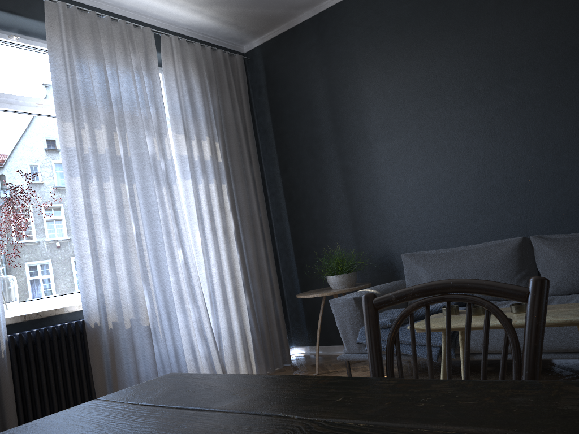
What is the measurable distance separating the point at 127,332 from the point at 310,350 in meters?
1.91

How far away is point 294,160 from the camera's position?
15.0 feet

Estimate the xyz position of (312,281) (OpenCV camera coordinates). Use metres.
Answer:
(0.21, 0.51, 4.53)

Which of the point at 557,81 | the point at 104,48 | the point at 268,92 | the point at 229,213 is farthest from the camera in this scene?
the point at 268,92

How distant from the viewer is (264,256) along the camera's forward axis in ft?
14.0

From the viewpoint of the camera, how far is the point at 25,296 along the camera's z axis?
315 centimetres

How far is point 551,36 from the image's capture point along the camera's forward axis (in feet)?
10.6

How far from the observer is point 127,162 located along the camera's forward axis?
3.39 m

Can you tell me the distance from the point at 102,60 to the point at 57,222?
1.14 meters

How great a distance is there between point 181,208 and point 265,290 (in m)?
1.08

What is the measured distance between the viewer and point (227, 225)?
4.02m

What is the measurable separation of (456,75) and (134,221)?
249 cm

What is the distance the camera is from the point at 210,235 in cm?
386

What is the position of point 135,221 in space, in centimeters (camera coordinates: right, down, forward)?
(-103, -2, 336)

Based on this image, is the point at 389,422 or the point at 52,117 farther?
the point at 52,117

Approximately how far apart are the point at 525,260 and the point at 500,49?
1.45 meters

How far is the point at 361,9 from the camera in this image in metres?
4.08

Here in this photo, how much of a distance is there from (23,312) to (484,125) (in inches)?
129

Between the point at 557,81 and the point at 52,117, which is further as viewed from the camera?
the point at 52,117

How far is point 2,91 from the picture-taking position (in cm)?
326

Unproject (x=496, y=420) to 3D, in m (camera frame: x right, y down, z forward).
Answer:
(0.19, 0.18, 0.45)

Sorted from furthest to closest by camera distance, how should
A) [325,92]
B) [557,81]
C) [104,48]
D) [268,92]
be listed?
[268,92]
[325,92]
[104,48]
[557,81]

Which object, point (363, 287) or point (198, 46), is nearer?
point (363, 287)
